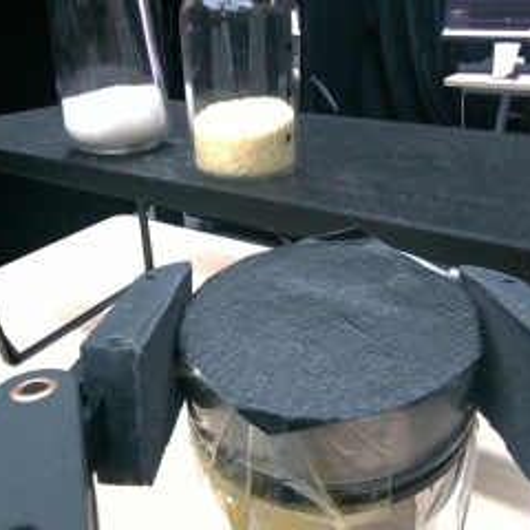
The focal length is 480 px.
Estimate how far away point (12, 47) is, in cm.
126.0
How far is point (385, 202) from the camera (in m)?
0.219
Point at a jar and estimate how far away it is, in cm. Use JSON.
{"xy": [239, 32], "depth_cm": 21.3}
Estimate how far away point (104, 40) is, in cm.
26.1
